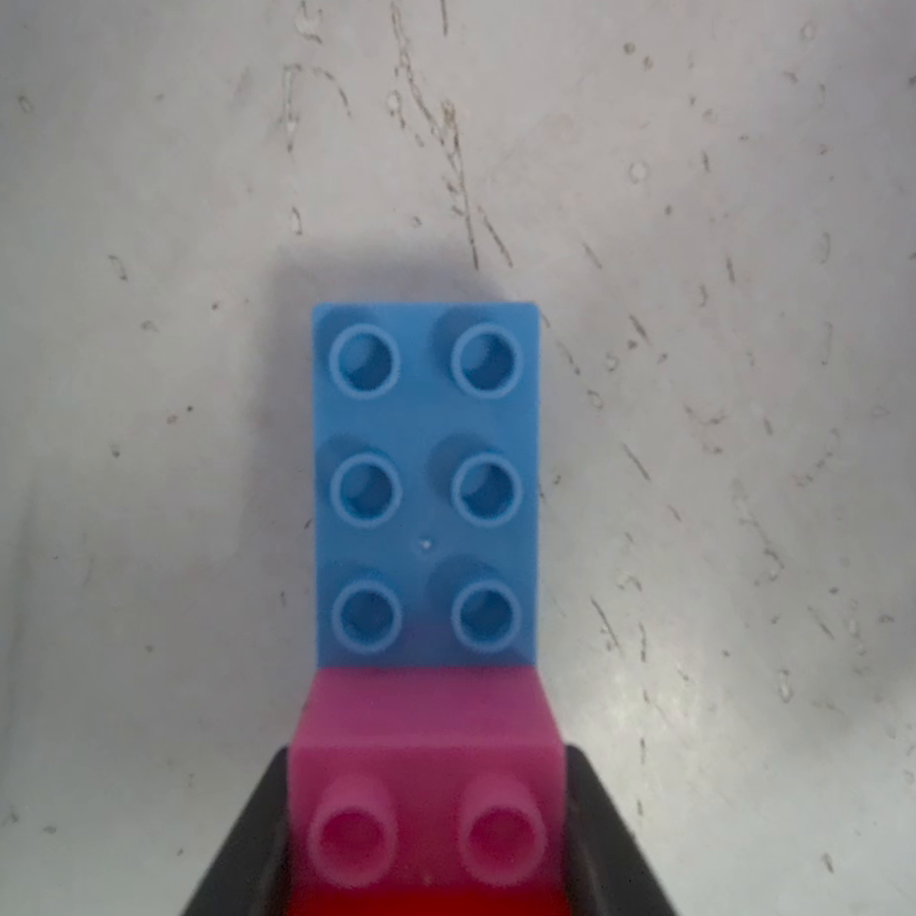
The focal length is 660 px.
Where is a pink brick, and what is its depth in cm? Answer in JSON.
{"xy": [426, 781], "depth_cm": 7.8}
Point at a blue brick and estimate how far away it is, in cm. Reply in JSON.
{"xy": [426, 376], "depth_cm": 8.9}
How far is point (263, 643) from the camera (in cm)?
11.1
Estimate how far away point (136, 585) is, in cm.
11.0
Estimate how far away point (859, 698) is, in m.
0.113
